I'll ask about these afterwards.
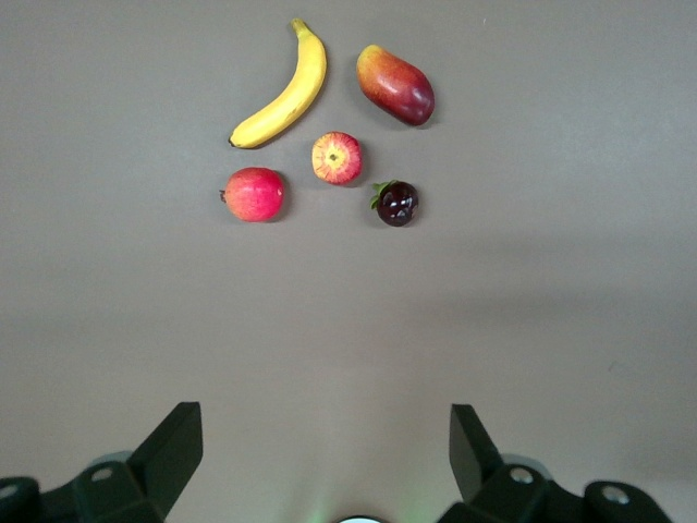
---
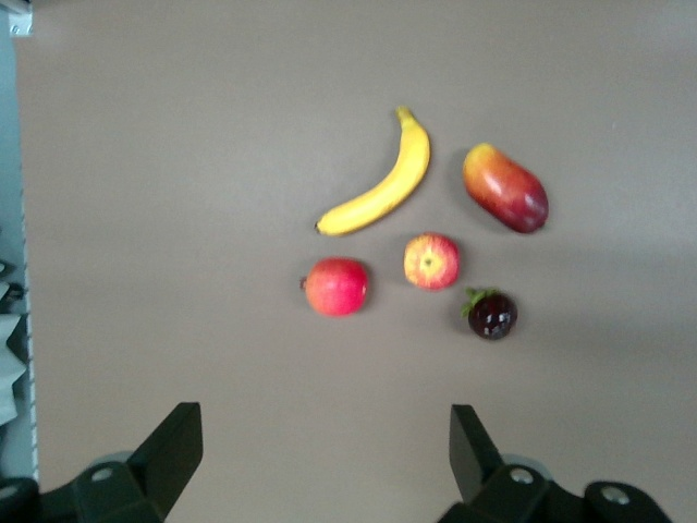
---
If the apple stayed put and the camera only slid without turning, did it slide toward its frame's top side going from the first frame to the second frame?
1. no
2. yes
2
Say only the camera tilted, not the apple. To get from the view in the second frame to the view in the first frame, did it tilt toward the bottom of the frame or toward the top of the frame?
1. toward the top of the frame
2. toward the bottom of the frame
2
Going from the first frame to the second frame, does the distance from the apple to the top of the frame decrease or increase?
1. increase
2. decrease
1
